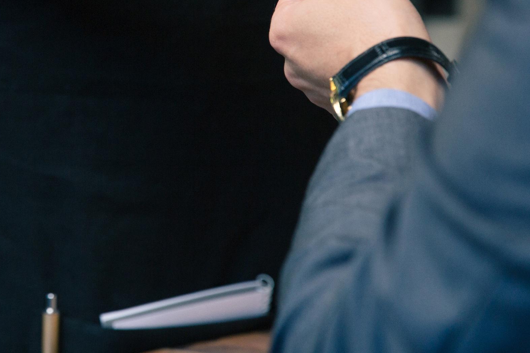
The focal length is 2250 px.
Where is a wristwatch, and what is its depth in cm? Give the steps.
Position in the image: (378, 61)
Edge pixels: (330, 90), (434, 44)
Apparent span = √((434 - 330)² + (90 - 44)²) = 114 px
Real span ≈ 5.6 cm
Depth = focal length × real span / apparent span = 2250 × 5.6 / 114 = 110.5 cm
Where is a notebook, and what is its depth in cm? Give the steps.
Position in the image: (196, 307)
Edge pixels: (101, 323), (274, 290)
Apparent span = √((274 - 101)² + (323 - 290)²) = 176 px
Real span ≈ 12.6 cm
Depth = focal length × real span / apparent span = 2250 × 12.6 / 176 = 161.1 cm
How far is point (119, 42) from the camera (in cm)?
164.4
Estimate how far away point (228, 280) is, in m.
1.647
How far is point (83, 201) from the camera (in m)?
1.622
